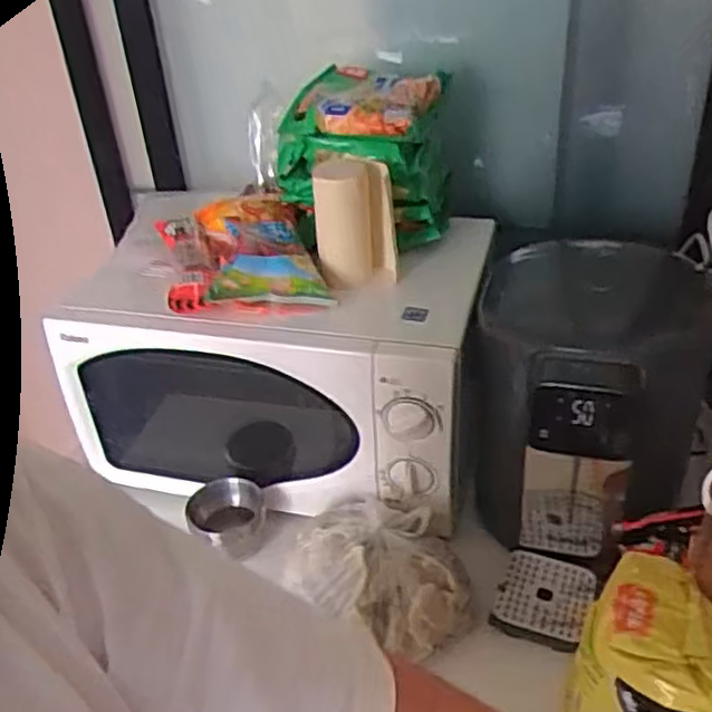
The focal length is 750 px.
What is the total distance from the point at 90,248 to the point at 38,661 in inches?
47.81

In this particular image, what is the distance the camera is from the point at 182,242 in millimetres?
867

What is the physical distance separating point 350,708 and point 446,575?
0.457 metres

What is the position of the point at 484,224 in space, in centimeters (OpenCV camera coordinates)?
(15.9, -16.2, 92.6)

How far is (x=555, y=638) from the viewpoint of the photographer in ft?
2.368

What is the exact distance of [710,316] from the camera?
2.253ft

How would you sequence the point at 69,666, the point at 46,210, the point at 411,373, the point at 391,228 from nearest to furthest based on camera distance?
the point at 69,666, the point at 411,373, the point at 391,228, the point at 46,210

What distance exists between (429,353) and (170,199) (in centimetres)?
53.3

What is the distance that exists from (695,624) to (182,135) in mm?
985

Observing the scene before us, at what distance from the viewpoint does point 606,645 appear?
0.569 meters

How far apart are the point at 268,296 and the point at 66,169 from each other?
0.736m

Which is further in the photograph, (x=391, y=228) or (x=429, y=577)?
(x=391, y=228)

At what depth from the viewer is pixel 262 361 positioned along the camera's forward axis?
2.517ft

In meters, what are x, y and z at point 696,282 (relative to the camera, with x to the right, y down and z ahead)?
(0.337, -0.072, 0.741)

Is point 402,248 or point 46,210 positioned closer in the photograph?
point 402,248

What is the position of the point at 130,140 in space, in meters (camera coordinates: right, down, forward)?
(-0.364, -0.347, 1.208)

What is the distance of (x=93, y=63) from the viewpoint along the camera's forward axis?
1.171m

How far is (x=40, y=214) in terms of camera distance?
1.360 m

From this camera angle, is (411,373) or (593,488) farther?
(593,488)

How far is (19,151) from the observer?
4.348ft

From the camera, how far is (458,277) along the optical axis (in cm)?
84.9

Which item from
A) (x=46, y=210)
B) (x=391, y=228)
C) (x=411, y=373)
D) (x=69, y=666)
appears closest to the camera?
(x=69, y=666)

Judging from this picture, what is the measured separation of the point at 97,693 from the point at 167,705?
3.1cm
